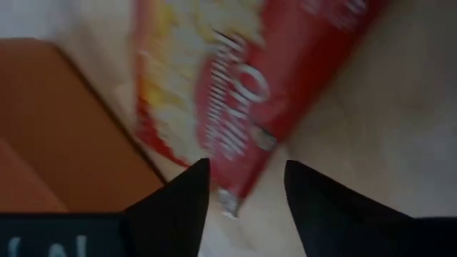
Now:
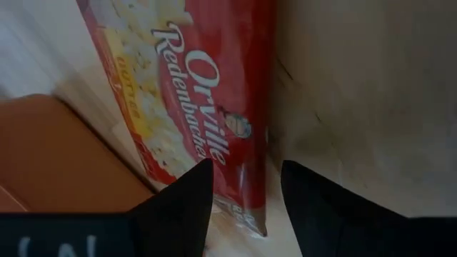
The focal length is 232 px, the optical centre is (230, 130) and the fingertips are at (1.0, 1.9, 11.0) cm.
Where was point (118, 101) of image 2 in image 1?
[138, 66]
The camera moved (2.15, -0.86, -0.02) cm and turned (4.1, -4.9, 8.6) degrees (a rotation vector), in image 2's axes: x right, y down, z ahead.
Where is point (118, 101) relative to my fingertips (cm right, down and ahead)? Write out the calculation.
Match in image 1: (138, 66)
Lens distortion: small
Without the rotation = (138, 66) rotated by (-4.1, 4.9, -8.6) degrees = (155, 97)
Parallax in x = 155 - 118 = 37 px
Pixels from centre = 155 - 230 = -75 px
Depth = (focal length * move right - pixels from centre * move ahead) / parallax = (232 * 2.15 - (-75) * (-0.02)) / 37 = (498.8 - 1.5) / 37 = 497.3 / 37 = 13.4 cm
Right of the camera = (x - centre x) * depth / focal length = (118 - 230) * 13.4 / 232 = -6.5 cm
Down from the camera = (y - centre y) * depth / focal length = (101 - 130) * 13.4 / 232 = -1.7 cm
From the fingertips = (right, down, depth) - fingertips = (-6.5, -1.7, 13.4) - (1.0, 1.9, 11.0) = (-7.5, -3.6, 2.4) cm
Between the fingers? no
